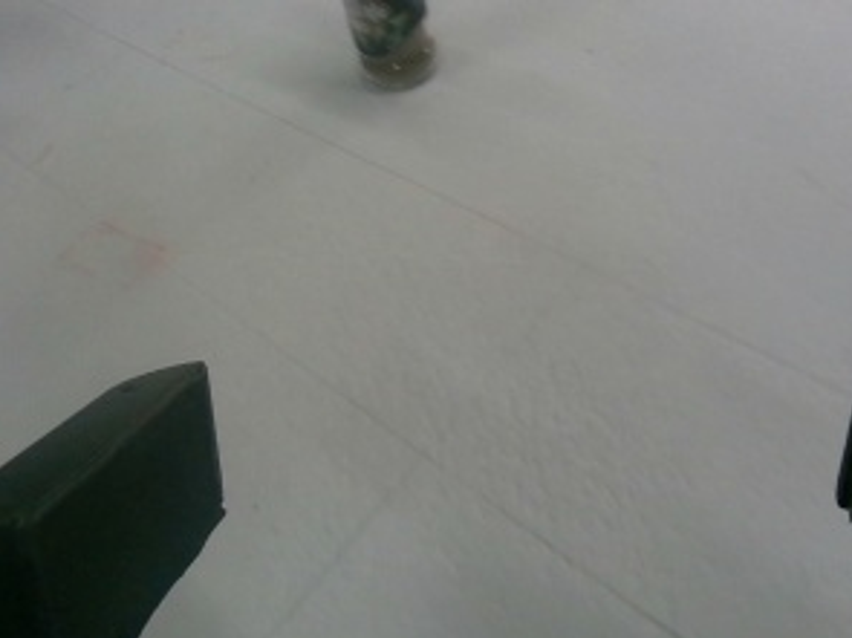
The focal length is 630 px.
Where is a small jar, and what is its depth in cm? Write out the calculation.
Location: (397, 47)
Edge pixels: (356, 44), (434, 44)
Span in the image = 434 - 356 = 78 px
Real span: about 3.7 cm
Distance = focal length * real span / span in the image = 630 * 3.7 / 78 = 29.9 cm
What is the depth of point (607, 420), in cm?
19.8
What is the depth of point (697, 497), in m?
0.181
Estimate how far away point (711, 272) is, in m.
0.224
